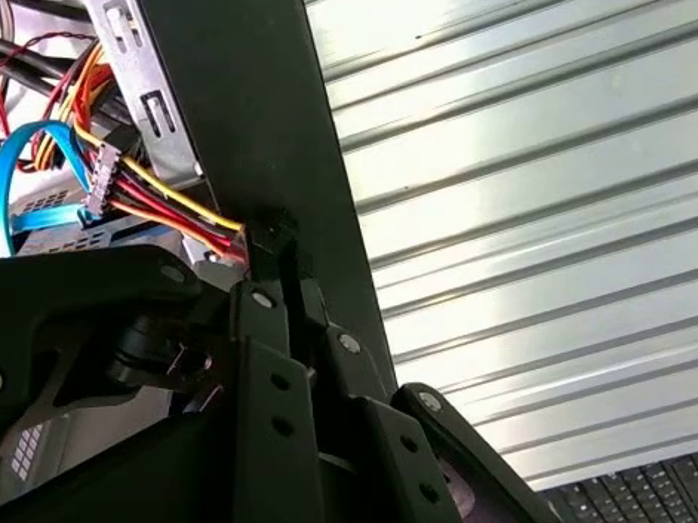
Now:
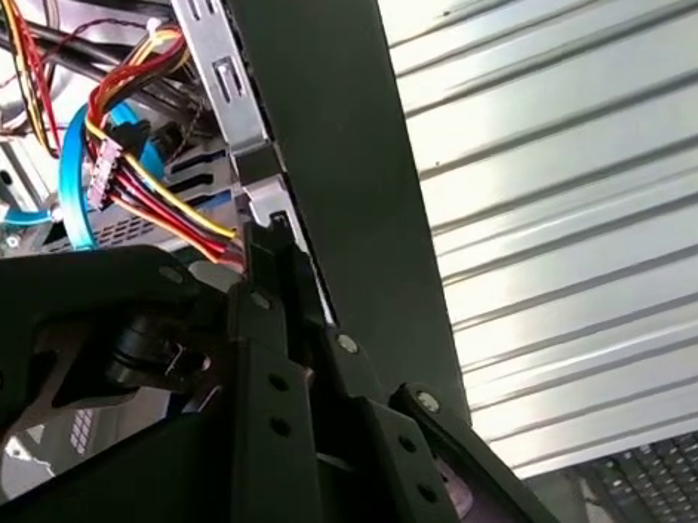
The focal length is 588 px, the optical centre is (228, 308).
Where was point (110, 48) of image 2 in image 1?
[60, 62]
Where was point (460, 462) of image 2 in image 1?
on the gripper
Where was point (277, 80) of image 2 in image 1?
[208, 117]
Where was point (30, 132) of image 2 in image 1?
out of view
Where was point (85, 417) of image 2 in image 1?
[29, 440]
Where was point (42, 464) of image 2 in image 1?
out of view
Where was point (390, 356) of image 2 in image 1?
hidden
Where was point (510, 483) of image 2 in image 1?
on the gripper
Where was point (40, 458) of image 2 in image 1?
out of view
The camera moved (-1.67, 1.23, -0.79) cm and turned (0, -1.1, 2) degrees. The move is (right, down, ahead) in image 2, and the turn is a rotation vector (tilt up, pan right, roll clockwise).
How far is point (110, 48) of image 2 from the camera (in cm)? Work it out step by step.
In image 1: (60, 62)
Lens distortion: small
With the camera's turn undone = (60, 62) rotated by (0, 1.1, -2) degrees = (64, 69)
Parallax in x = 64 − 110 = -46 px
Pixels from centre = 64 − 228 = -164 px
Depth = (focal length × move right − pixels from centre × move ahead) ÷ parallax = (588 × (-1.67) − (-164) × (-0.79)) ÷ (-46) = (-981.96 − 129.56) ÷ (-46) = -1111.52 ÷ (-46) = 24.2 cm
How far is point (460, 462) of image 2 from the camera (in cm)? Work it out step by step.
In image 1: it moves with the camera, so can't triangulate
Depth ≈ 10.8 cm
